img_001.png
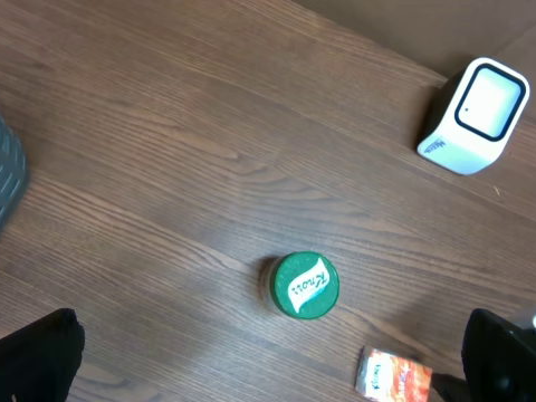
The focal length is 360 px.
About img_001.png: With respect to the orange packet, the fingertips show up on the left side of the frame.
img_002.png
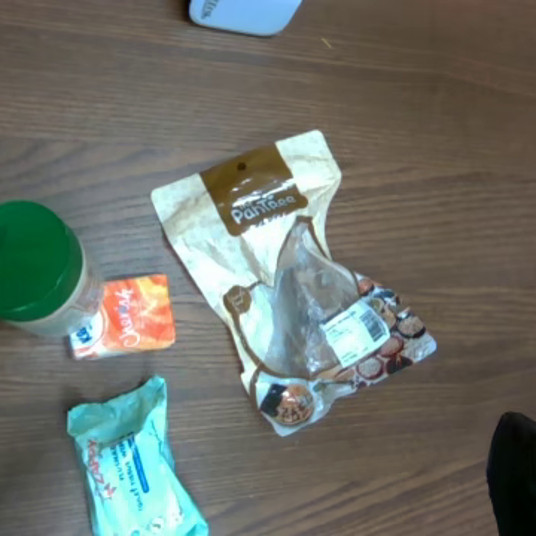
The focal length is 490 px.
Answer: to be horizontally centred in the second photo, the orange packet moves right.
